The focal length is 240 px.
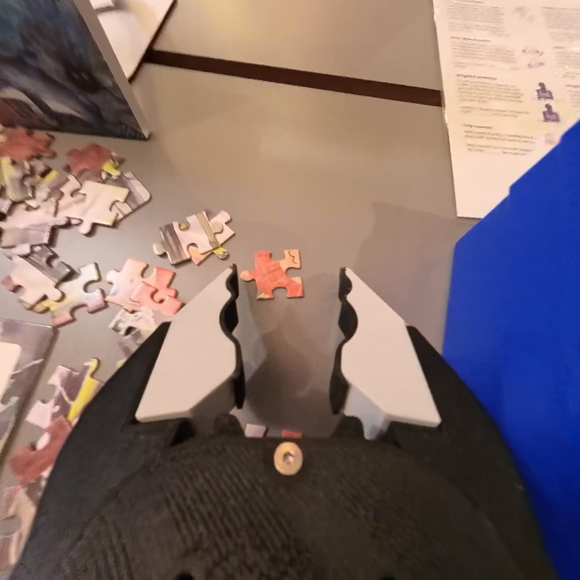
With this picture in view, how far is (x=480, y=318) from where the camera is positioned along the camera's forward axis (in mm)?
120

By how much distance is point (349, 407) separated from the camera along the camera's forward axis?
0.073 m

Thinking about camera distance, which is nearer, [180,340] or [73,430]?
[73,430]

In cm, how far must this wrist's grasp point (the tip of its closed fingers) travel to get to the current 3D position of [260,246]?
3.2

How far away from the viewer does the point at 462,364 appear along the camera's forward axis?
0.411 ft

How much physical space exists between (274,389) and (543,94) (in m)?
0.333

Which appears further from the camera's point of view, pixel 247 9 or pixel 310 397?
pixel 247 9

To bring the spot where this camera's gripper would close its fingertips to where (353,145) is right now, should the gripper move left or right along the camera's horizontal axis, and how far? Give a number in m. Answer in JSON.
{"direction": "right", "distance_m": 0.052}

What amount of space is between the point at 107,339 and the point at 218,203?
116 mm

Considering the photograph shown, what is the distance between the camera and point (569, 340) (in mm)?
73

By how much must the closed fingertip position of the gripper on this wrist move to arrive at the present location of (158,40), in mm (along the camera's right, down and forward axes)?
(-126, -225, 81)

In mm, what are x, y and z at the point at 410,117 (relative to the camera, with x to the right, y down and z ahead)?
(102, -147, 207)

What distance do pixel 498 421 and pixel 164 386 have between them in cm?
11.9

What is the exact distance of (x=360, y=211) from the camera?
18.0 cm

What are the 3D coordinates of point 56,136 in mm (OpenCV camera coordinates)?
(-189, -124, 197)

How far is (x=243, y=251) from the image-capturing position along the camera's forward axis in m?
0.169

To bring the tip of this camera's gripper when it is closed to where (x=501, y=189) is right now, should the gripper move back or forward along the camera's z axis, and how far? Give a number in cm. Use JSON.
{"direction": "forward", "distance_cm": 3.1}

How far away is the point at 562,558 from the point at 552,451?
2.4cm

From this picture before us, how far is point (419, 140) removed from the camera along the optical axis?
19.9 cm

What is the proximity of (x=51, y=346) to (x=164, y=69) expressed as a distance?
24.8 centimetres

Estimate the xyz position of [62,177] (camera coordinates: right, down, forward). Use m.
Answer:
(-0.171, -0.085, 0.183)

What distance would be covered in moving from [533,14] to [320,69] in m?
0.230

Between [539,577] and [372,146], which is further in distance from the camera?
[372,146]

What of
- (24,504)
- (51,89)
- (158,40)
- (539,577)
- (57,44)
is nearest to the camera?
(539,577)

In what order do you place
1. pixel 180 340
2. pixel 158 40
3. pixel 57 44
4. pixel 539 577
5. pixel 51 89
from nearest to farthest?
pixel 539 577 < pixel 180 340 < pixel 57 44 < pixel 51 89 < pixel 158 40

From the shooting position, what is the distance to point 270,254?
0.168 meters

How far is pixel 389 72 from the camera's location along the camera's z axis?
0.223m
